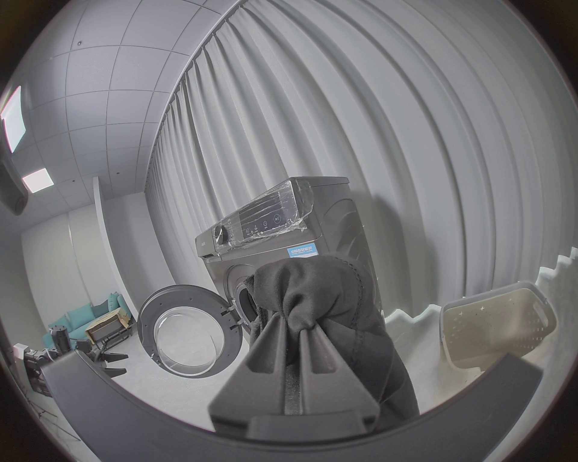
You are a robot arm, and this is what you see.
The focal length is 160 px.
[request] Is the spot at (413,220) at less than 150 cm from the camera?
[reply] Yes.
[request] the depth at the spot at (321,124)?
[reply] Roughly 67.0 cm from the viewpoint.
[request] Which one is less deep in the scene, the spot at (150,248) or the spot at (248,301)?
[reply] The spot at (248,301) sits closer.
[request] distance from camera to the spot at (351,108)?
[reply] 58.5 cm from the camera.
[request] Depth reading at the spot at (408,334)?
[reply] It's roughly 59.6 cm from the lens.
